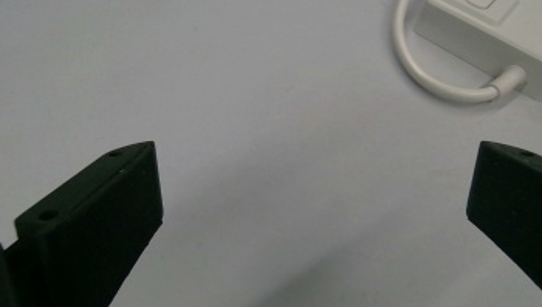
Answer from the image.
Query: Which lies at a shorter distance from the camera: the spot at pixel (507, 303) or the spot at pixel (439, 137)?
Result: spot at pixel (507, 303)
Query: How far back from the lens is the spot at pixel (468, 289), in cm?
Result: 14.3
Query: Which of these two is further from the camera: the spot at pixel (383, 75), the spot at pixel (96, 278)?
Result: spot at pixel (383, 75)
